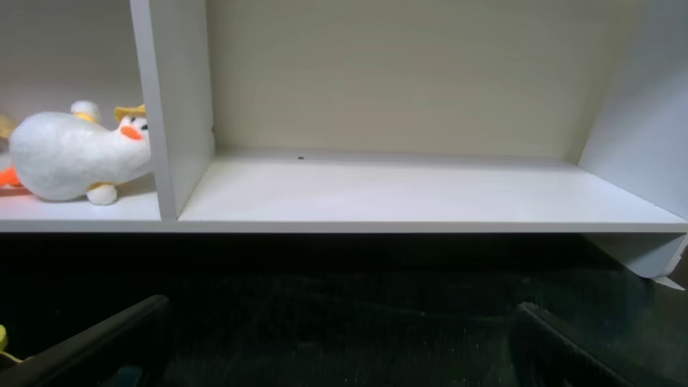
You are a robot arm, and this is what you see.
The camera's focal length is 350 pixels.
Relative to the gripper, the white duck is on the left.
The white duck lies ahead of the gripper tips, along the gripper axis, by 194 mm.
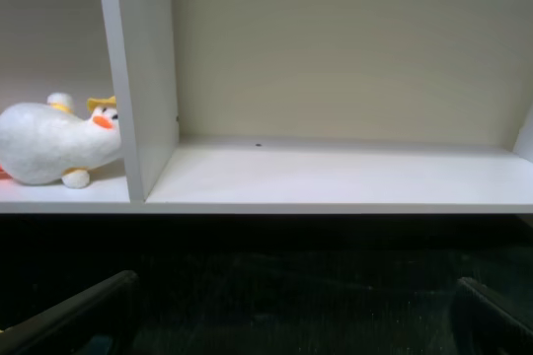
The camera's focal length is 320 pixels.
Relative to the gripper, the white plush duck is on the left.
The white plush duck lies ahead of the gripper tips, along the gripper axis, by 194 mm.
